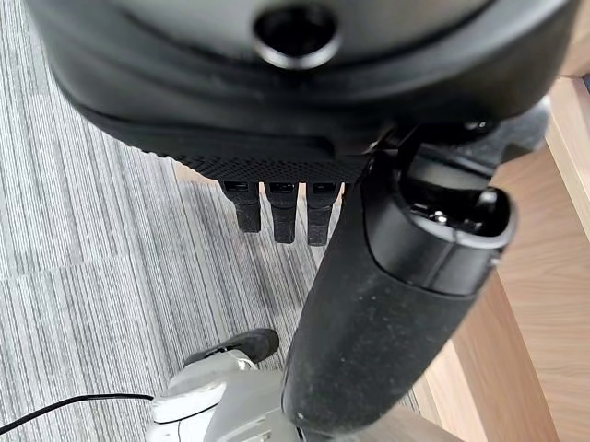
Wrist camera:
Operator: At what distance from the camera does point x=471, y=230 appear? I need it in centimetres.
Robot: Approximately 6.1 centimetres
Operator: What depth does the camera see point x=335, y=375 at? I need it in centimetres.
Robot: Approximately 8.2 centimetres
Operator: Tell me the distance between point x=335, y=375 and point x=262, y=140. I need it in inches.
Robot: Approximately 2.7 inches
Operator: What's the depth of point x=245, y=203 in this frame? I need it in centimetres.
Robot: Approximately 14.8 centimetres
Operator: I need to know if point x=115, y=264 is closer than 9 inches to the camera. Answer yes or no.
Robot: No
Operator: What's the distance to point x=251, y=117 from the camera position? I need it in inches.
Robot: Approximately 2.3 inches
